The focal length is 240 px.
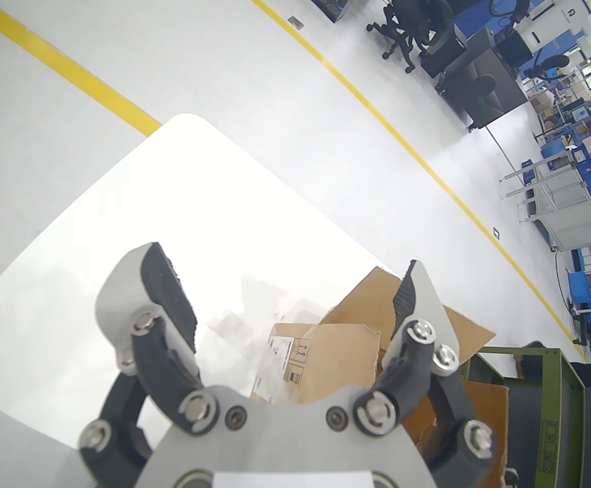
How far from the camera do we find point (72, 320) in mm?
322

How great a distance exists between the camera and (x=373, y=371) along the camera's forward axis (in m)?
0.22

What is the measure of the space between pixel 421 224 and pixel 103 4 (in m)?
2.45

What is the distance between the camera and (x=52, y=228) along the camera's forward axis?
33.9 centimetres

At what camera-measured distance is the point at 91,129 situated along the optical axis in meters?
0.94

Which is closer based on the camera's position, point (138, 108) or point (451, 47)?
point (138, 108)

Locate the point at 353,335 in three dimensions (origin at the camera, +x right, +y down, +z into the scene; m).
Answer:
(0.064, 0.101, 0.260)

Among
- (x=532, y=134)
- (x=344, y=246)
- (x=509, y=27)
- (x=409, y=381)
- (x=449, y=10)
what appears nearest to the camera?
(x=409, y=381)

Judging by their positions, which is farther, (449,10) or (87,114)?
(449,10)

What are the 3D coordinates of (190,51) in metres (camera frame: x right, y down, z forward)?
(-0.587, -1.072, 1.278)

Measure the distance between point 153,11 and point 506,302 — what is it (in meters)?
3.70

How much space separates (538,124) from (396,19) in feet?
18.56

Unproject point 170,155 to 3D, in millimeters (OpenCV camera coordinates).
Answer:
(-248, -174, 461)

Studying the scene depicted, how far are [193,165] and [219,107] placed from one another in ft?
3.33

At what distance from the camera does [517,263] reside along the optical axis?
2742 millimetres

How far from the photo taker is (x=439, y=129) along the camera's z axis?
2.57 meters

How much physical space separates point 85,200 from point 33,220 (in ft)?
2.36

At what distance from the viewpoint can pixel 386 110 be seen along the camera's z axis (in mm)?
2123

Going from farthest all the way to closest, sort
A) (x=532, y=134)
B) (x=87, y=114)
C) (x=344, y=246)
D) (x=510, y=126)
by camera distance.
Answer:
(x=532, y=134) > (x=510, y=126) > (x=87, y=114) > (x=344, y=246)

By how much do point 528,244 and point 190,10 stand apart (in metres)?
4.39

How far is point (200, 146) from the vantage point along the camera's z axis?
49.8 centimetres

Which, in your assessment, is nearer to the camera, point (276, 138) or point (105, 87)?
point (105, 87)

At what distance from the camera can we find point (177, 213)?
1.439 feet
